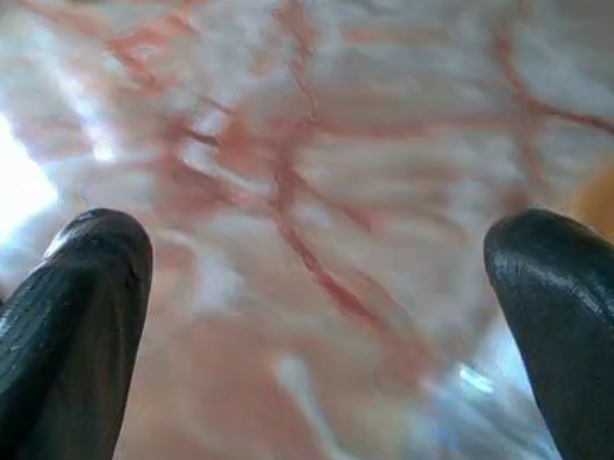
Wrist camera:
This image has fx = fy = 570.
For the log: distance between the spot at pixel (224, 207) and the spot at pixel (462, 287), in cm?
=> about 14.4 centimeters
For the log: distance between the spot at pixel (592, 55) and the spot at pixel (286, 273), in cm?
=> about 28.9 centimeters
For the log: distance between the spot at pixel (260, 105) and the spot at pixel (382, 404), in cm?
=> about 22.6 centimeters
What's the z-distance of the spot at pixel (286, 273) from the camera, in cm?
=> about 31.4 centimeters
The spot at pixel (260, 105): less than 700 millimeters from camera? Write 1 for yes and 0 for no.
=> 1
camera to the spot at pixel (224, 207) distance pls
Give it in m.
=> about 0.345 meters
